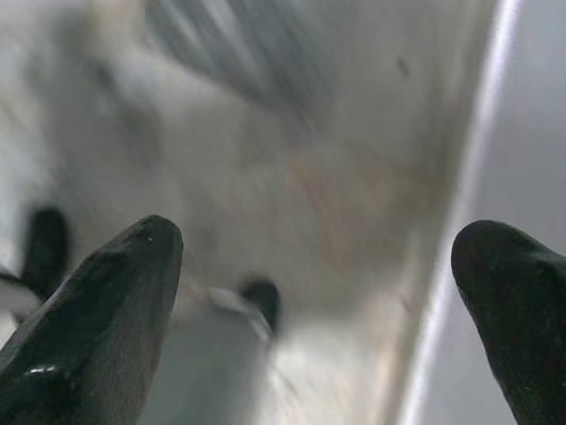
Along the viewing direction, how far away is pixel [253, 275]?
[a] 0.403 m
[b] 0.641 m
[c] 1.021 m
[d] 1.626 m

[b] 0.641 m

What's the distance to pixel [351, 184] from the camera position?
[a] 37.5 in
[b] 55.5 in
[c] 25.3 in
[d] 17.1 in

[c] 25.3 in

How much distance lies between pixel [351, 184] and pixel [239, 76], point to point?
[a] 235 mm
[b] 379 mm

[a] 235 mm

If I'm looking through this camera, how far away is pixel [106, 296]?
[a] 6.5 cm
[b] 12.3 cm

[a] 6.5 cm

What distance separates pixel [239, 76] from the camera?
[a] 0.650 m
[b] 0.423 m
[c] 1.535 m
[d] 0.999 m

[a] 0.650 m

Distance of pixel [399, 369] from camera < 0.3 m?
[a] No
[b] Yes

[a] No

